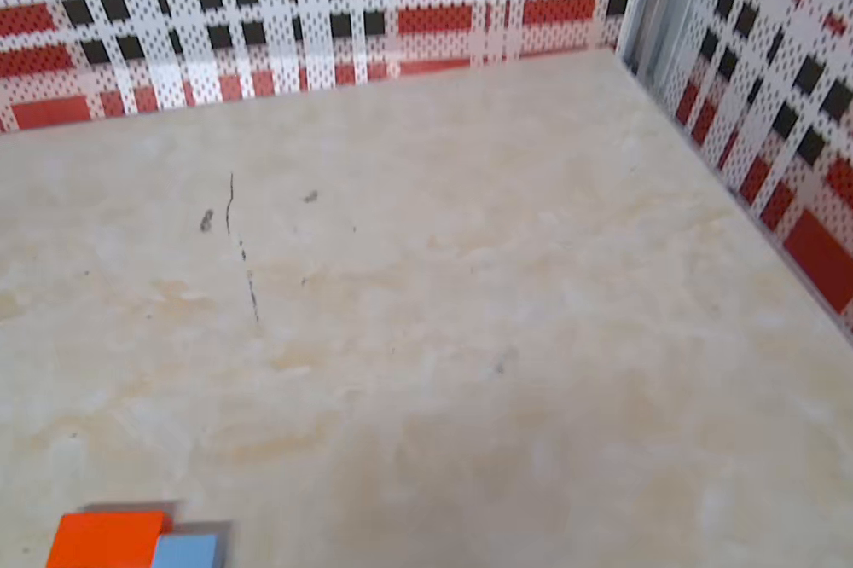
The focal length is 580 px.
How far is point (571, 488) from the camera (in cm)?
29.2
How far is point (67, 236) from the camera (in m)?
0.419
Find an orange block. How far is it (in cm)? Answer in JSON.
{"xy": [104, 542], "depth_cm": 27.2}
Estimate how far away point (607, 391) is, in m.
0.325
